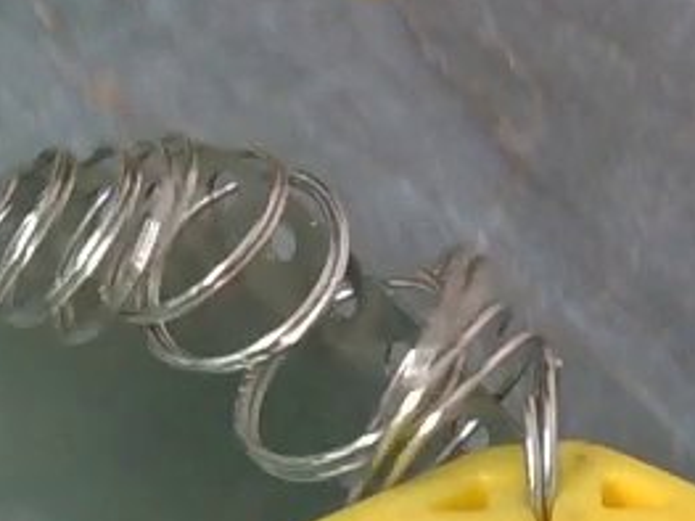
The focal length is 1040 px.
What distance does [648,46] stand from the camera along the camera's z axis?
0.34 meters

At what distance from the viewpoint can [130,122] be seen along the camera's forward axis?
31.7 cm

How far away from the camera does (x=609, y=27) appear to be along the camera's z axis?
34.0 centimetres

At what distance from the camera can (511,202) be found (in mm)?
299

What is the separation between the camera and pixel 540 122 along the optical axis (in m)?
0.32

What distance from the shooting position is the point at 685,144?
0.31 metres

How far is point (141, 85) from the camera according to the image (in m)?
0.33

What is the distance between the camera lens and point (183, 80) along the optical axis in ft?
1.07

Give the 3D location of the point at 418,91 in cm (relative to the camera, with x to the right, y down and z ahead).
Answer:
(2.2, -5.3, 32.4)

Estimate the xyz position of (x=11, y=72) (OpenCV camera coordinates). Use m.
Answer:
(-0.099, -0.057, 0.328)

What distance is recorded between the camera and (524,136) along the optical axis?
0.31m

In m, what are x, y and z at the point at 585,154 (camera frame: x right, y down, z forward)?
(0.072, -0.032, 0.309)
